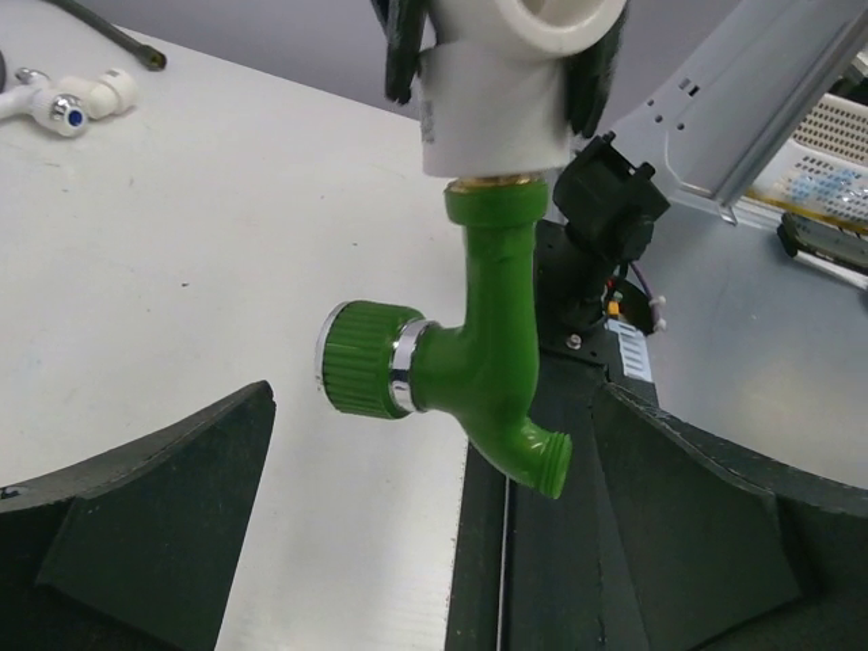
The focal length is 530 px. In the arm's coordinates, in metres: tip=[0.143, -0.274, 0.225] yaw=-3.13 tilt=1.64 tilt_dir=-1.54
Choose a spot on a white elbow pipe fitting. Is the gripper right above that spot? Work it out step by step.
White elbow pipe fitting: pixel (492, 71)
Spot straight below the gripper: (333, 612)
Gap right in the image ≈ -0.007 m (measured in the arm's xy plane; from this camera angle, the point appears right of the landing spot)
Gap up in the image ≈ 0.029 m
Image right, in the arm's axes = (cos(yaw), sin(yaw)) = (cos(-3.13), sin(-3.13)) = (-1.000, -0.012)
Image up, in the arm's axes = (-sin(yaw), cos(yaw)) = (0.012, -1.000)
Move = gap right × image right + gap up × image up = -0.007 × (-1.000, -0.012) + 0.029 × (0.012, -1.000) = (0.007, -0.029) m
Goal = tip + move = (0.143, -0.274) + (0.007, -0.029) = (0.150, -0.303) m
Length of the move = √(0.007² + (-0.029)²) = 0.030 m
Lined up (within 0.02 m)? 0.030 ≥ 0.02, so no
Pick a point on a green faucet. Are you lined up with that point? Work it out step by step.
Green faucet: pixel (387, 362)
Spot straight below the gripper: (333, 612)
Gap right in the image ≈ -0.012 m (measured in the arm's xy plane; from this camera angle, the point appears right of the landing spot)
Gap up in the image ≈ 0.014 m
Image right, in the arm's axes = (cos(yaw), sin(yaw)) = (cos(-3.13), sin(-3.13)) = (-1.000, -0.012)
Image up, in the arm's axes = (-sin(yaw), cos(yaw)) = (0.012, -1.000)
Move = gap right × image right + gap up × image up = -0.012 × (-1.000, -0.012) + 0.014 × (0.012, -1.000) = (0.012, -0.014) m
Goal = tip + move = (0.143, -0.274) + (0.012, -0.014) = (0.155, -0.288) m
Length of the move = √(0.012² + (-0.014)²) = 0.018 m
Lined up (within 0.02 m)? 0.018 < 0.02, so yes
